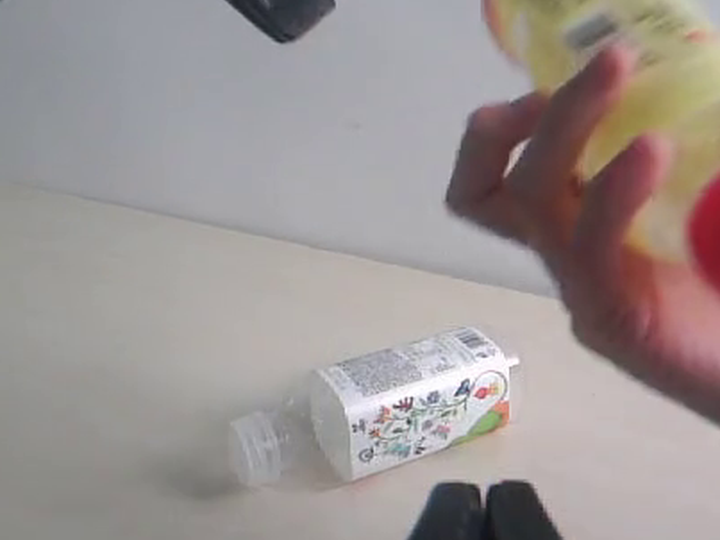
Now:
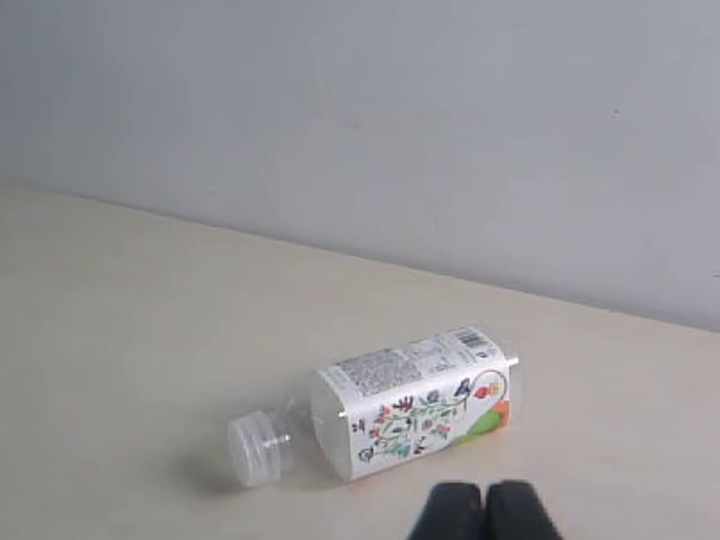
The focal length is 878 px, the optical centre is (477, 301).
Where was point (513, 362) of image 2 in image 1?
[513, 362]
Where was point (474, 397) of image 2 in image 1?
[474, 398]
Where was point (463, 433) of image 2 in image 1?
[463, 433]
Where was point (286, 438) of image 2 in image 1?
[286, 439]
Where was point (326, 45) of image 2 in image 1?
[325, 45]
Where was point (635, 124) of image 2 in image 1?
hidden
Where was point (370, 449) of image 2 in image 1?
[371, 450]
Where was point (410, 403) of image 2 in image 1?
[410, 403]
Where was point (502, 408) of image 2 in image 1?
[503, 408]
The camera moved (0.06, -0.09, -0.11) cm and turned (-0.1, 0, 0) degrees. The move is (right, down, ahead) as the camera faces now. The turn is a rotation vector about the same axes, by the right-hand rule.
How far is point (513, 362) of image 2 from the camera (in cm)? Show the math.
Match in image 1: (513, 362)
Lens distortion: small
Without the rotation = (513, 362) rotated by (0.1, 0, 0) degrees = (513, 360)
Parallax in y = 360 - 362 = -2 px, too small to triangulate
Depth by eye ≈ 56.4 cm
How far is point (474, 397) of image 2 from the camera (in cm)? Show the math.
Match in image 1: (474, 398)
Lens distortion: small
Without the rotation = (474, 398) rotated by (0.1, 0, 0) degrees = (474, 396)
Parallax in y = 396 - 397 = -1 px, too small to triangulate
Depth by eye ≈ 55.2 cm
